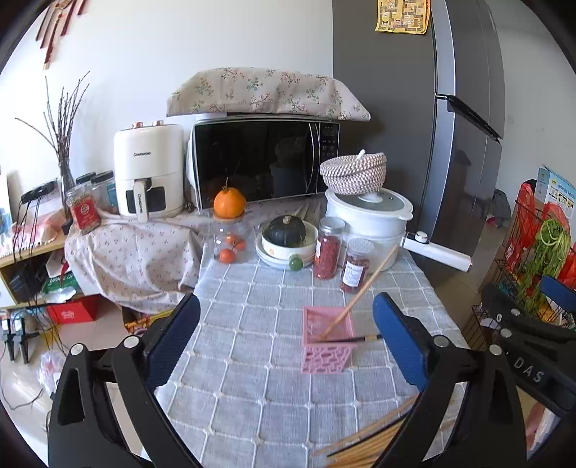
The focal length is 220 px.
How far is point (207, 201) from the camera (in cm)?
59.7
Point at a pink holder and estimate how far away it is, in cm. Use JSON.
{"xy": [320, 358], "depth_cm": 29.6}
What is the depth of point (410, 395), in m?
0.259
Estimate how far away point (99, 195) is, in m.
0.537
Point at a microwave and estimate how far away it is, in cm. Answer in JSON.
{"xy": [266, 156], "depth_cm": 61.1}
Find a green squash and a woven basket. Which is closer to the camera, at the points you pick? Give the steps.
Green squash: at (284, 231), depth ≈ 56.0 cm
Woven basket: at (346, 174), depth ≈ 49.4 cm
Depths: 49.4 < 56.0
Closer: woven basket
